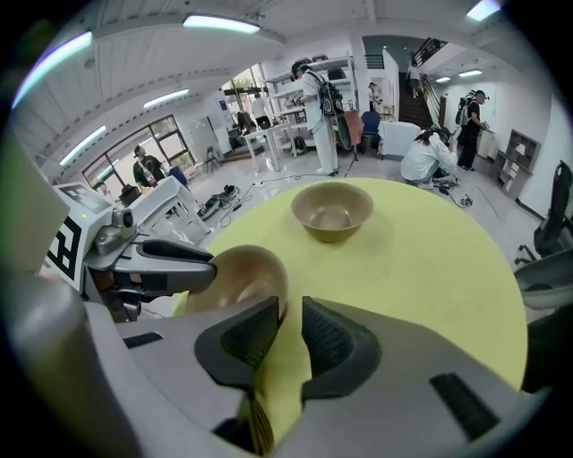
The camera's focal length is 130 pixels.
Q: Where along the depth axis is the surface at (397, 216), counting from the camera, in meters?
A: about 0.207 m
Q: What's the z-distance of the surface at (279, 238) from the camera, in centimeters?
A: about 23.6 cm
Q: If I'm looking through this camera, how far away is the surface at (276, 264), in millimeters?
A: about 140 mm
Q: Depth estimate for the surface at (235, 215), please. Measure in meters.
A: about 1.825 m
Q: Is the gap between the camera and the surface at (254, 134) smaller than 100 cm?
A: nope
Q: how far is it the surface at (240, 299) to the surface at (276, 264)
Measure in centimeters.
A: about 7.0 cm
